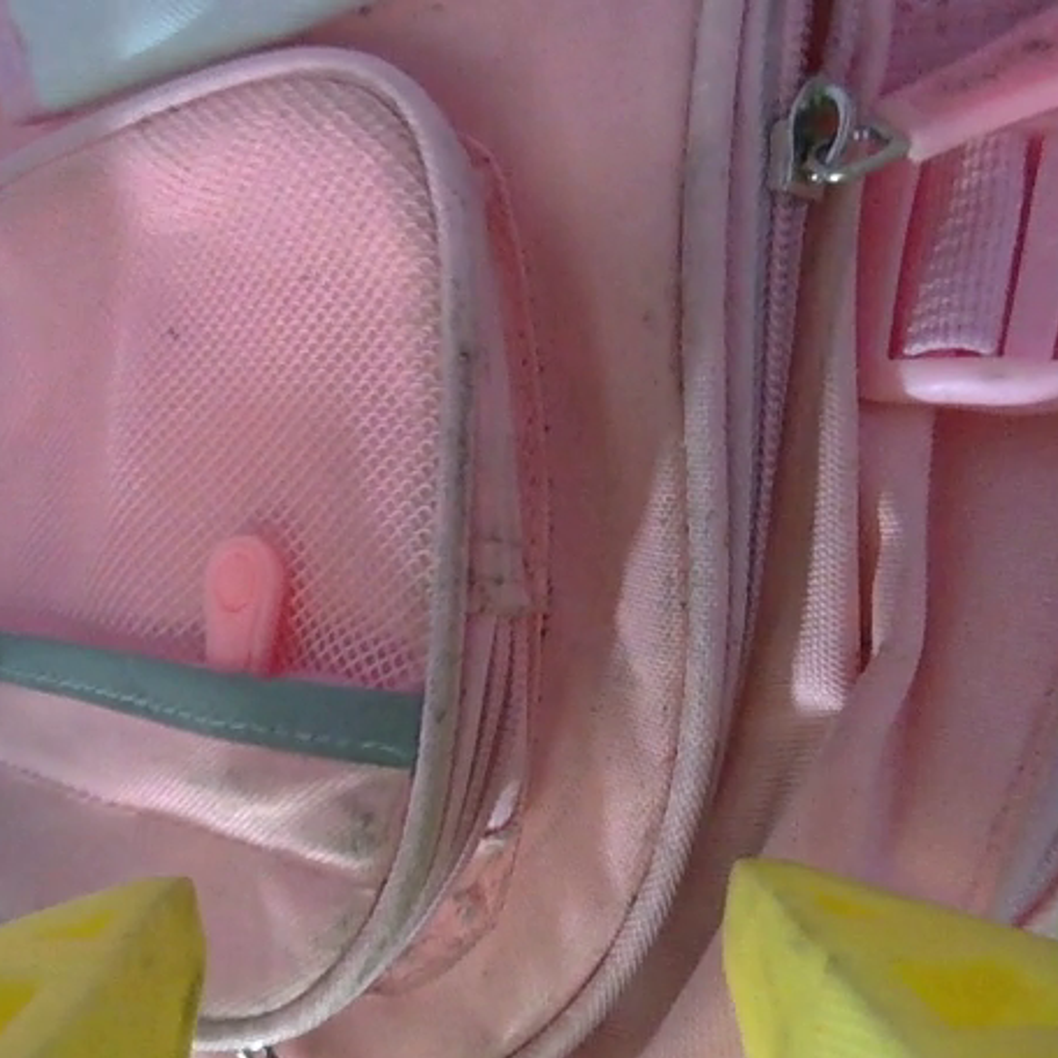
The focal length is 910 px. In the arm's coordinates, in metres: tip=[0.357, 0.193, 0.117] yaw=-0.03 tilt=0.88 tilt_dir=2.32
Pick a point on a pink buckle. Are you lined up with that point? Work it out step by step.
Pink buckle: pixel (1042, 267)
Going straight down, the gripper lands at: (619, 864)
Offset right in the image: about 0.052 m
Offset up in the image: about 0.068 m
Image right, in the arm's axes = (cos(yaw), sin(yaw)) = (cos(-0.03), sin(-0.03)) = (1.000, -0.030)
Image up, in the arm's axes = (-sin(yaw), cos(yaw)) = (0.030, 1.000)
Move = offset right * image right + offset up * image up = 0.052 * (1.000, -0.030) + 0.068 * (0.030, 1.000) = (0.054, 0.066) m
Goal = tip + move = (0.357, 0.193) + (0.054, 0.066) = (0.411, 0.259) m
Length of the move = sqrt(0.054^2 + 0.066^2) = 0.085 m
Lined up (within 0.02 m)? 0.085 >= 0.02, so no
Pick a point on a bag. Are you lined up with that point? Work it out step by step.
Bag: pixel (625, 532)
Going straight down, the gripper lands at: (619, 864)
Offset right in the image: about 0.007 m
Offset up in the image: about 0.041 m
Image right, in the arm's axes = (cos(yaw), sin(yaw)) = (cos(-0.03), sin(-0.03)) = (1.000, -0.030)
Image up, in the arm's axes = (-sin(yaw), cos(yaw)) = (0.030, 1.000)
Move = offset right * image right + offset up * image up = 0.007 * (1.000, -0.030) + 0.041 * (0.030, 1.000) = (0.008, 0.041) m
Goal = tip + move = (0.357, 0.193) + (0.008, 0.041) = (0.365, 0.234) m
Length of the move = sqrt(0.008^2 + 0.041^2) = 0.042 m
Lined up (within 0.02 m)? 0.042 >= 0.02, so no
